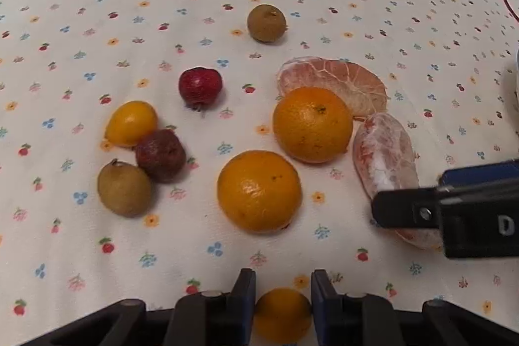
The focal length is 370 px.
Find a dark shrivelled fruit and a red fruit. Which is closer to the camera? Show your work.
Dark shrivelled fruit: pixel (160, 155), depth ≈ 16.7 cm
Red fruit: pixel (201, 87), depth ≈ 19.4 cm
Depths: 16.7 < 19.4
Answer: dark shrivelled fruit
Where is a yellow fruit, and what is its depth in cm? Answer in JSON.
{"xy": [131, 122], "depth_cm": 17.3}
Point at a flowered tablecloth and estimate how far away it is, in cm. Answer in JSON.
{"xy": [40, 57], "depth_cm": 19.9}
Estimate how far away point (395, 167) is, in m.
0.199
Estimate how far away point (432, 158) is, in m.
0.234
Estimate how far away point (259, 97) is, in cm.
22.1
